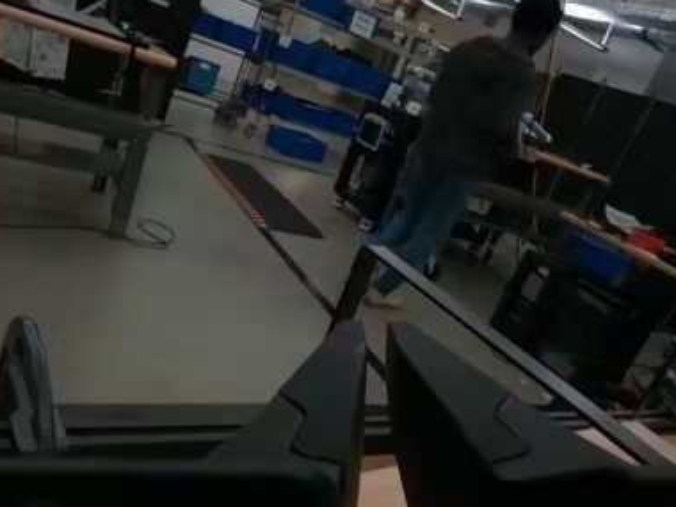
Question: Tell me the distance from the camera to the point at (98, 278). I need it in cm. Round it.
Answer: 214 cm

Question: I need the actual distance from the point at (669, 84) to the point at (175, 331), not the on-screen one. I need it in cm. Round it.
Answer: 455 cm

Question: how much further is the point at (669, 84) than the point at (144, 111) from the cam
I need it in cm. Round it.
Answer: 230 cm

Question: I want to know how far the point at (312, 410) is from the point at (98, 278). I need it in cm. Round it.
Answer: 226 cm

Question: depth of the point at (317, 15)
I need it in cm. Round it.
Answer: 463 cm

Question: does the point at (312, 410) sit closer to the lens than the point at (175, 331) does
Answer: yes

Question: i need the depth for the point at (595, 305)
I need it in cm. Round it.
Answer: 284 cm

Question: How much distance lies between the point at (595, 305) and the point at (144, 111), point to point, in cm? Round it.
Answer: 228 cm

